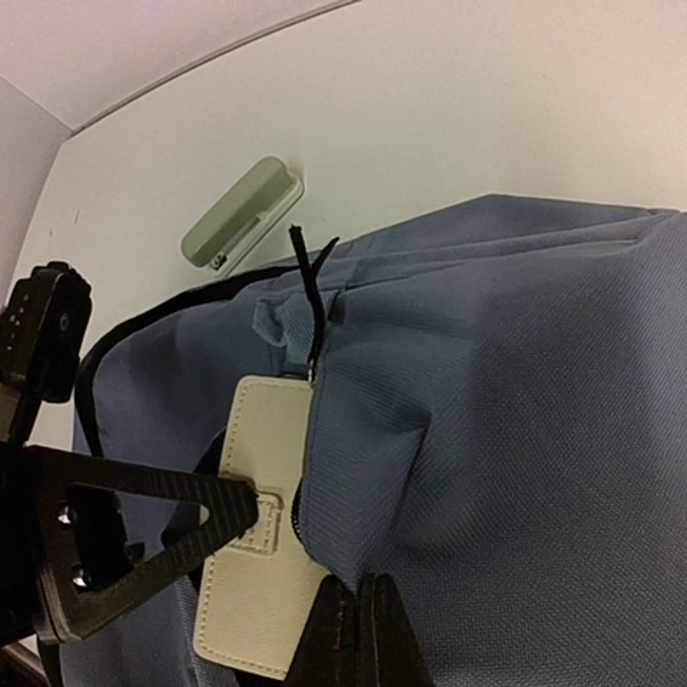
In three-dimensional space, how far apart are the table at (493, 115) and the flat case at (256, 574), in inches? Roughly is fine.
13in
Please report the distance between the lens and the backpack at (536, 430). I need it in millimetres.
198mm
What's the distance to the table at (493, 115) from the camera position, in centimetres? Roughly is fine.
33cm
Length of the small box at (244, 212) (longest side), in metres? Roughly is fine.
0.11m
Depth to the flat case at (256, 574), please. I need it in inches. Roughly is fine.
6in
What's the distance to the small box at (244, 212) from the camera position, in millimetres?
359mm
